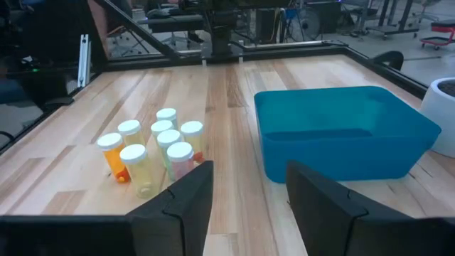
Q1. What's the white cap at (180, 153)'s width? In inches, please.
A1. 1.0

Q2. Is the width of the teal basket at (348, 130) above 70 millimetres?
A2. Yes

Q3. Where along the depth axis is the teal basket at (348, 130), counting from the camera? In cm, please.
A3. 35.8

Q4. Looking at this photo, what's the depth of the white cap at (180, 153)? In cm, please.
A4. 23.9

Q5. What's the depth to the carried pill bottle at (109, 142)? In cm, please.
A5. 26.2

